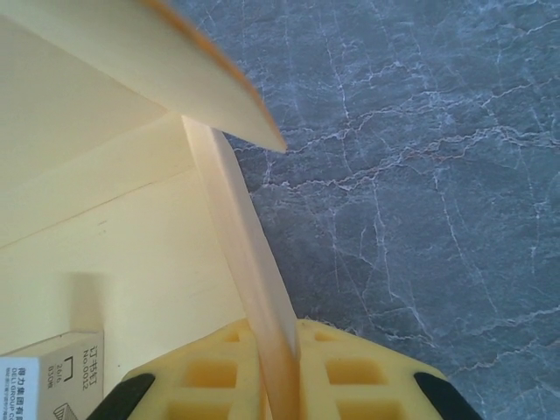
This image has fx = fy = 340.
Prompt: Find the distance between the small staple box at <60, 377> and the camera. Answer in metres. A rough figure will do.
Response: 0.11

